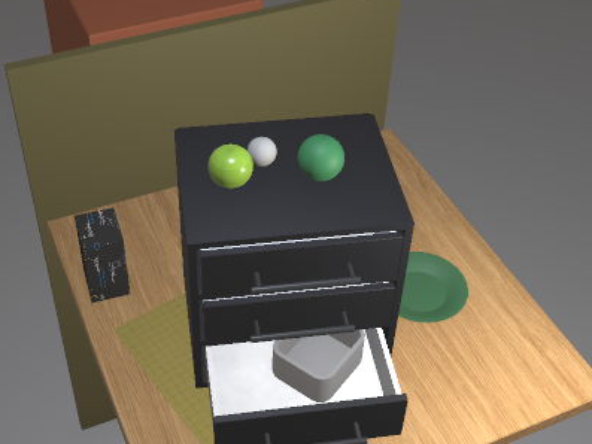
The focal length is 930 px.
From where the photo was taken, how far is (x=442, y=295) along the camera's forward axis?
1605 mm

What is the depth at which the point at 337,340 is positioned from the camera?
1.510 meters

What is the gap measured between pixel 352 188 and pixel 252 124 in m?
0.203

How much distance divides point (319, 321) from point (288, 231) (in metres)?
0.183

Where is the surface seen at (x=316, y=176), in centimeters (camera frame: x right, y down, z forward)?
(2.9, -6.4, 129.4)

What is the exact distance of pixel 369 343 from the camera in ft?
4.952

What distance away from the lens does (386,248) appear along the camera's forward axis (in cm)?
128.1

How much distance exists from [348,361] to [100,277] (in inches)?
17.10

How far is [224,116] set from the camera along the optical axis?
5.813ft

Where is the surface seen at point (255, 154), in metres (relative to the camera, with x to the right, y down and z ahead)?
(-0.057, -0.097, 1.316)

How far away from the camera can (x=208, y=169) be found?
1.336 metres

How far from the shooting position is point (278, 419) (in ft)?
4.303

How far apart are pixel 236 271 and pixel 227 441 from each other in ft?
0.834

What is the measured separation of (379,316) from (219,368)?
0.892ft

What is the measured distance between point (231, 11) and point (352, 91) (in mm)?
541

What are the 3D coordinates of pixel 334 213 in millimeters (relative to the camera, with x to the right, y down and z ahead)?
(54, -11, 1280)

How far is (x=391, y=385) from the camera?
1.383 m

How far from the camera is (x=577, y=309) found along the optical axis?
2.577 metres
